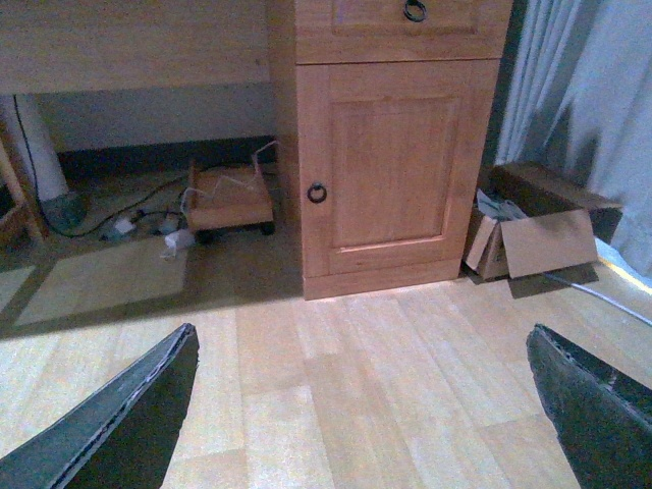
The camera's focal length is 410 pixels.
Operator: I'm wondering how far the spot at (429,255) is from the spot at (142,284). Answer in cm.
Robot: About 73.4 cm.
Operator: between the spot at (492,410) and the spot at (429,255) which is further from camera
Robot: The spot at (429,255).
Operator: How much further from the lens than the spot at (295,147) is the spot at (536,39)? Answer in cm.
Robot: About 30.0 cm.
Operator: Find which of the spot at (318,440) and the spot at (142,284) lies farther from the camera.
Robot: The spot at (142,284).
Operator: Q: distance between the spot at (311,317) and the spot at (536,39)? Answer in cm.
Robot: About 96.7 cm.
